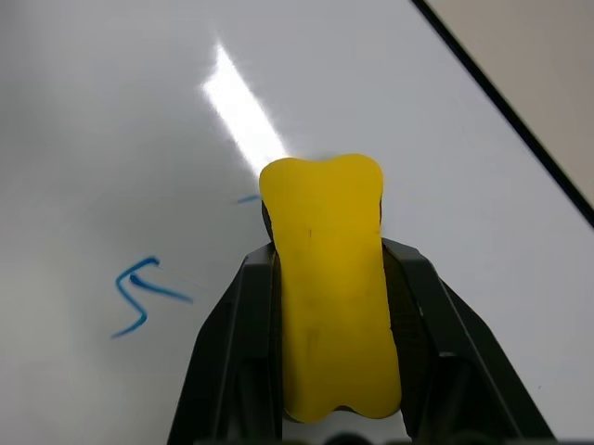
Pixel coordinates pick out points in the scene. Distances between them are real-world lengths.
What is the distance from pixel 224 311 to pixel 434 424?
0.145ft

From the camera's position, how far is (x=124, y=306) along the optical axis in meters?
0.109

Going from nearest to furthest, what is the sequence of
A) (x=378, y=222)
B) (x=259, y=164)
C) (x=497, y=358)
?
1. (x=497, y=358)
2. (x=378, y=222)
3. (x=259, y=164)

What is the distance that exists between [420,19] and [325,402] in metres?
0.137

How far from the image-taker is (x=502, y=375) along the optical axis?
0.197 ft

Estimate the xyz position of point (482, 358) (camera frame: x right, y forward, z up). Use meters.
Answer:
(0.032, 0.061, -0.023)

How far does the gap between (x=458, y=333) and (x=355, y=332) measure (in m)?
0.021

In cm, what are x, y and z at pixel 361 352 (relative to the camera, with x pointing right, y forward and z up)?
(1.4, 7.6, -2.7)

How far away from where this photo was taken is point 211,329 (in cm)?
6.7

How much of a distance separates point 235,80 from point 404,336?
0.102 m

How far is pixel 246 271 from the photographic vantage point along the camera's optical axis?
3.11 inches

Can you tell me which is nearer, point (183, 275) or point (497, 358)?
point (497, 358)

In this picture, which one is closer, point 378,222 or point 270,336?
point 270,336

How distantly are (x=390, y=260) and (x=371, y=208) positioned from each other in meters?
0.016

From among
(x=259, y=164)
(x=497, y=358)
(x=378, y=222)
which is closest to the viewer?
(x=497, y=358)

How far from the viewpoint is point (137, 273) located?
11.2cm

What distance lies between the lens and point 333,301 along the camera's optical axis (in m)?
0.080

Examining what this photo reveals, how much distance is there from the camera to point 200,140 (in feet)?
0.408

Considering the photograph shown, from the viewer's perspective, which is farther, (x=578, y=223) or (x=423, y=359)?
(x=578, y=223)

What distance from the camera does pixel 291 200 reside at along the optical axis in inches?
3.61

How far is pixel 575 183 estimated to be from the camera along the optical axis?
0.128 metres

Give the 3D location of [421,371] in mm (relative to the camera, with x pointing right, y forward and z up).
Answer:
(23, 65, -27)

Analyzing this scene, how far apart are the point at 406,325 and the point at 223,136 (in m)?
0.087
